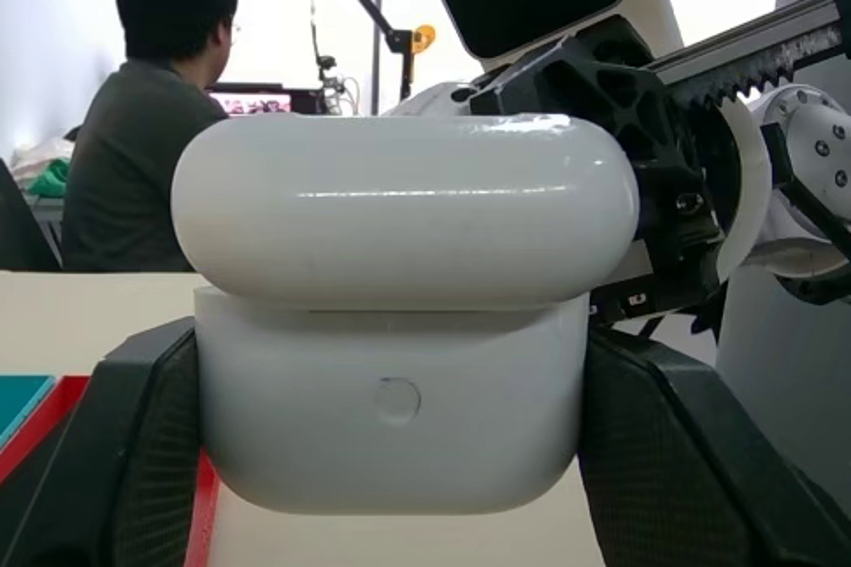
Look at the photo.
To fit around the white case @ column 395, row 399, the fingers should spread 5 cm.
